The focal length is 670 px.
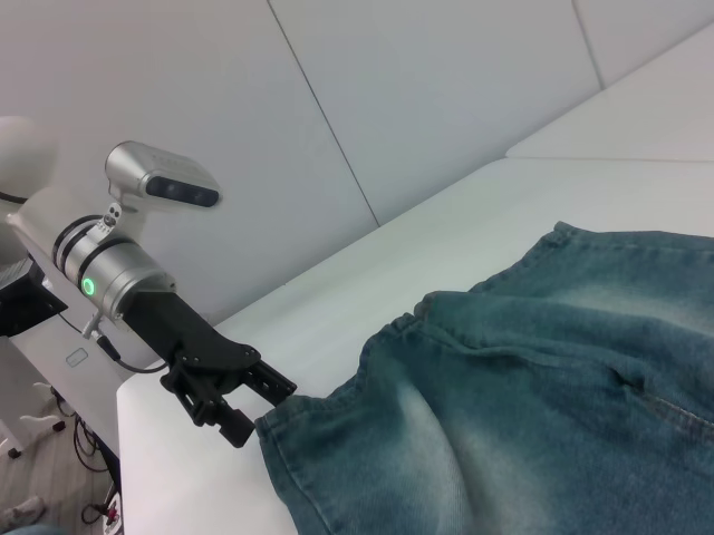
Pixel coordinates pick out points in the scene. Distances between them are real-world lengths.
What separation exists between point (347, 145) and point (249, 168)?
0.134 meters

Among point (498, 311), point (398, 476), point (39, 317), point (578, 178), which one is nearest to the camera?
point (398, 476)

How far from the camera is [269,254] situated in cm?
90.7

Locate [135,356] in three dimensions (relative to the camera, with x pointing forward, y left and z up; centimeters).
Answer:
(87.0, 29.2, -11.2)

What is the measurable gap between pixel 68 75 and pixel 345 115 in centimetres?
33.0

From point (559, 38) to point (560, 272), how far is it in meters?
0.519

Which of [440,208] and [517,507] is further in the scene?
[440,208]

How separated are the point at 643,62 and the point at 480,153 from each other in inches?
11.17

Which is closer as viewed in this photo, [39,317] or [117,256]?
[117,256]

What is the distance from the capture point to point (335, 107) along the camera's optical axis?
879 millimetres

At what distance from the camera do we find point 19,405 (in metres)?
2.997

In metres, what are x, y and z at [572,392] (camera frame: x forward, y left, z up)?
(0.394, -0.121, -0.072)

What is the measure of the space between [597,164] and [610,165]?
2.0 centimetres

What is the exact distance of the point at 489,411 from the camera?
1.436ft

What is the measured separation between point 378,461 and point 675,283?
0.237m

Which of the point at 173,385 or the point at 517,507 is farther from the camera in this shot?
the point at 173,385

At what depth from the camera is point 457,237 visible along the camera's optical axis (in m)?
0.753

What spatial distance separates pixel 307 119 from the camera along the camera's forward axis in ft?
2.859

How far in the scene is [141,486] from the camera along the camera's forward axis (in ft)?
1.911

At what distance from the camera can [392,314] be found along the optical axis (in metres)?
0.653

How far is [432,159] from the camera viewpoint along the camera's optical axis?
0.943 metres

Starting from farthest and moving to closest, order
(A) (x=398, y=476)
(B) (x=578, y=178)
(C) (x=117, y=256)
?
(B) (x=578, y=178) > (C) (x=117, y=256) > (A) (x=398, y=476)

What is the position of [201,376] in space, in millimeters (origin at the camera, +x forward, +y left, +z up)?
(500, 120, -79)
